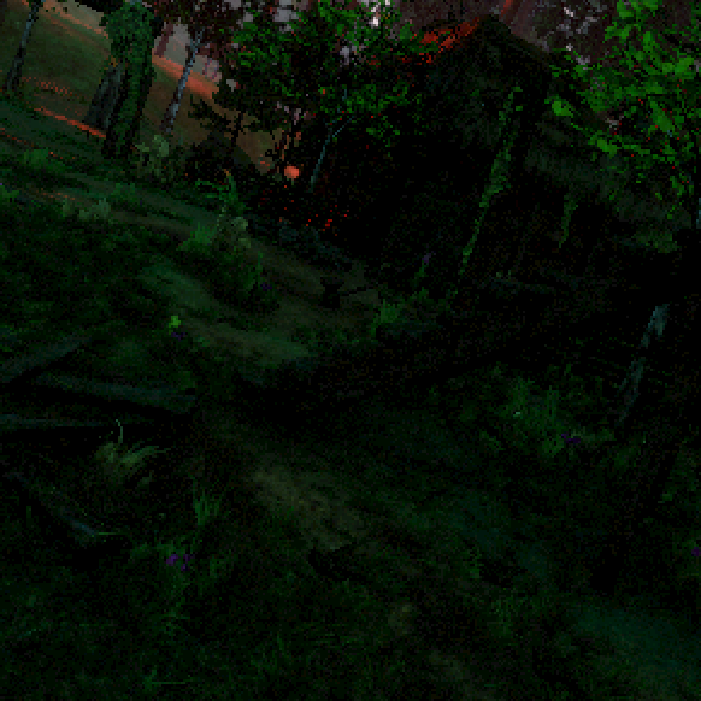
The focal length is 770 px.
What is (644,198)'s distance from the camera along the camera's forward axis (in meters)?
19.5

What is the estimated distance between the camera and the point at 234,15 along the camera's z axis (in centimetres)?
4166

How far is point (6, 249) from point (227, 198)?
10.8 metres

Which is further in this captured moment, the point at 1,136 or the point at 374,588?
the point at 1,136

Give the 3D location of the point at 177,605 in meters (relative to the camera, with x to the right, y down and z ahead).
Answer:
(-0.59, 0.90, 3.01)

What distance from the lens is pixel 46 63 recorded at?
125 feet

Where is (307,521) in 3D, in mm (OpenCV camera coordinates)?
(-177, 817, 3950)

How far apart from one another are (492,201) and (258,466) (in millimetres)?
5920

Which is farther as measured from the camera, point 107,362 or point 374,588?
point 107,362

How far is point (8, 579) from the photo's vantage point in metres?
3.04

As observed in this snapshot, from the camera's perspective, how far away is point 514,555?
4.27m

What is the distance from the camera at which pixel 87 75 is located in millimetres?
39307

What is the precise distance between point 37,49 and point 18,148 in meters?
26.8

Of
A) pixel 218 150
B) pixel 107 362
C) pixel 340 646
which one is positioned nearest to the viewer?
pixel 340 646

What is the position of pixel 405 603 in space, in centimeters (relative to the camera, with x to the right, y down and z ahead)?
(27, 109, 351)

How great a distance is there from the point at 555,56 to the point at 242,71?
13665 millimetres

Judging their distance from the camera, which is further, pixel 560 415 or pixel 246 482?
pixel 560 415

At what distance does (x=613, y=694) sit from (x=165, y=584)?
6.25ft

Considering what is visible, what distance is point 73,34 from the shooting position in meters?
42.2

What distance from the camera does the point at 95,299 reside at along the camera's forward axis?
6447 millimetres

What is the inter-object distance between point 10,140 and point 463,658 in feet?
52.1

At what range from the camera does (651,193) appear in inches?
777

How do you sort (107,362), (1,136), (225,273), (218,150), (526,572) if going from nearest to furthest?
(526,572) → (107,362) → (225,273) → (1,136) → (218,150)
